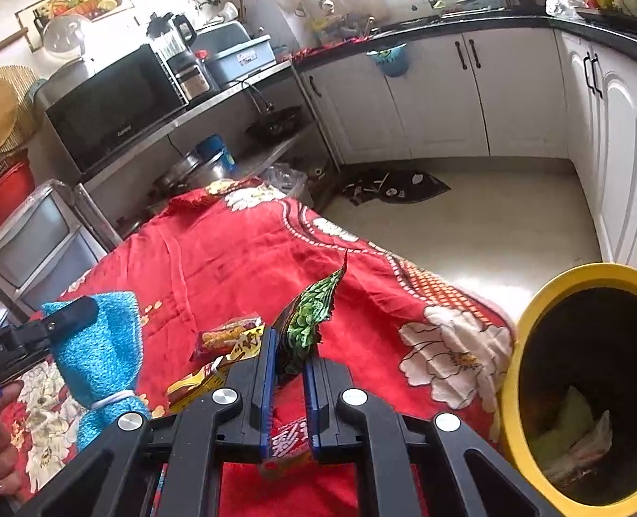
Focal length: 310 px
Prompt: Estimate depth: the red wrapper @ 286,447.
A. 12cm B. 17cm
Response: B. 17cm

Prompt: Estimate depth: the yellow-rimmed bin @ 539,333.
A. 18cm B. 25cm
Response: B. 25cm

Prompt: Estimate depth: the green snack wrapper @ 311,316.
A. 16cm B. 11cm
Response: B. 11cm

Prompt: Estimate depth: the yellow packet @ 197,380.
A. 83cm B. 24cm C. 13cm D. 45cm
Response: B. 24cm

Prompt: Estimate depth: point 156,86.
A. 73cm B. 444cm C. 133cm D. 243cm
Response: A. 73cm

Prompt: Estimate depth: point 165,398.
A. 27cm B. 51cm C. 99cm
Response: A. 27cm

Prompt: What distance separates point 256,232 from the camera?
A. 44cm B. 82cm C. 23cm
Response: A. 44cm

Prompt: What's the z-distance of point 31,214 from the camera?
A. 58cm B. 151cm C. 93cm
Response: A. 58cm

